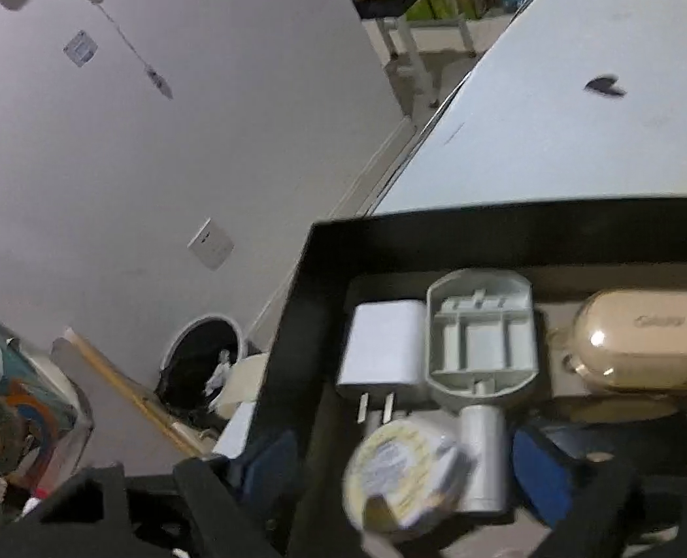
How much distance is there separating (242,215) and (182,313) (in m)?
0.267

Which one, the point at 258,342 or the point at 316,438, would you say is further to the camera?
the point at 258,342

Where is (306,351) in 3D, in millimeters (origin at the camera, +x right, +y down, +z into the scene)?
(-17, 32, 213)

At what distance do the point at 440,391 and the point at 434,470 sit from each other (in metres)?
0.037

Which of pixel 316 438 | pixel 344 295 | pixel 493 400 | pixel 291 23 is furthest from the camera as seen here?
pixel 291 23

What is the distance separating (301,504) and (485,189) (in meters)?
0.206

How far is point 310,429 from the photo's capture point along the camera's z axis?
0.210 m

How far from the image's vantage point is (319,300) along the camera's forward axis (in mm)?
225

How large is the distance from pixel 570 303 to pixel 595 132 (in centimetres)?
13.4

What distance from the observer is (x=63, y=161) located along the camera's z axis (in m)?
0.789

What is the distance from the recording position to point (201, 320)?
1.058m

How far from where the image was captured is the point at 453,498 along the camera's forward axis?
0.557ft

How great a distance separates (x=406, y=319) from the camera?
22.2cm

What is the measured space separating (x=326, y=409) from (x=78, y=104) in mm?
838

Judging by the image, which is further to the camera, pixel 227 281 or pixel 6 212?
pixel 227 281

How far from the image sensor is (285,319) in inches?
7.95

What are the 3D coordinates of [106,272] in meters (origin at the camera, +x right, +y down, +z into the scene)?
(-0.489, -0.020, 0.918)

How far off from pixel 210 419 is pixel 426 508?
820 mm

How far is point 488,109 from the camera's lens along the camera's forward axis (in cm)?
32.8

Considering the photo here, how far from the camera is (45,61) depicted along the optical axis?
0.697 m

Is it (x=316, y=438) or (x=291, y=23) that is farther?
(x=291, y=23)

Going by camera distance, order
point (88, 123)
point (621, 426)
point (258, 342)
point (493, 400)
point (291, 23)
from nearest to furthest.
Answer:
point (621, 426) → point (493, 400) → point (88, 123) → point (291, 23) → point (258, 342)

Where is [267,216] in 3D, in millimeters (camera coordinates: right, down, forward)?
(-190, -155, 1193)
